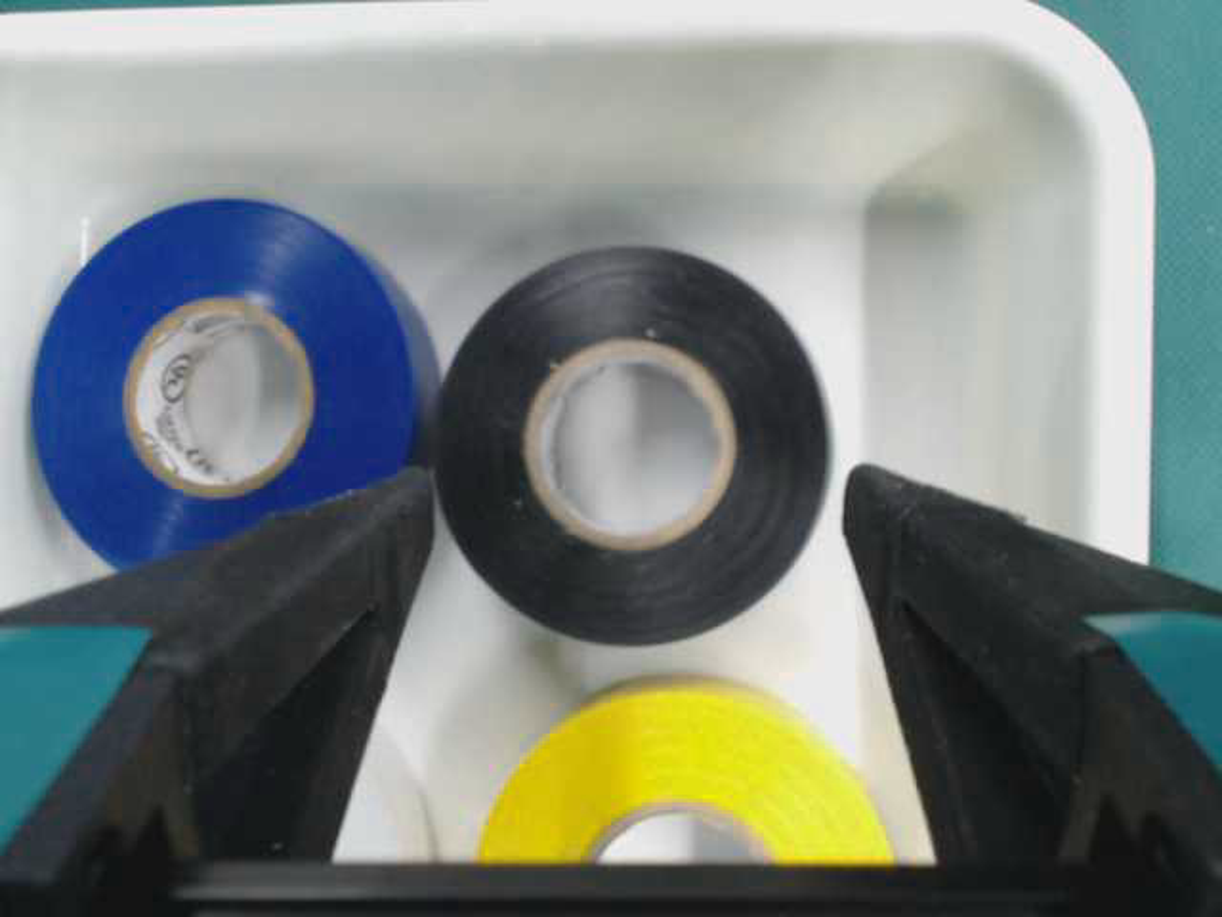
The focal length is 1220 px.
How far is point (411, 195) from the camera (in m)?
0.236
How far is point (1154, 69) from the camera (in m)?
0.219
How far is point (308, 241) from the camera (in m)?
0.222
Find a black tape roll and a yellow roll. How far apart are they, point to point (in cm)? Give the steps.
Black tape roll: pixel (642, 300), depth ≈ 20.9 cm
Yellow roll: pixel (718, 749), depth ≈ 20.6 cm
Gap across the image ≈ 7.7 cm
Depth gap = 20.9 - 20.6 = 0.3 cm
Total distance = sqrt(gap across the image^2 + depth gap^2) = sqrt(7.7^2 + 0.3^2) = 7.7 cm
